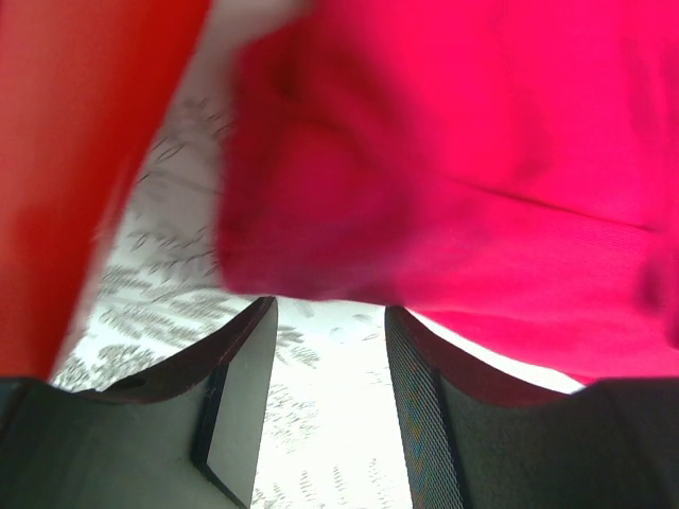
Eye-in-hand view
Question: What's the depth to the surface at (291, 392)? [centimeters]
Answer: 18.4

Question: When you look at this photo, can you tell me which of the two, the surface at (449, 415) or the surface at (547, 48), is positioned farther away from the camera that took it?
Answer: surface at (547, 48)

Question: what is distance of the surface at (343, 174) to the camera
[centimeters]
Answer: 12.5

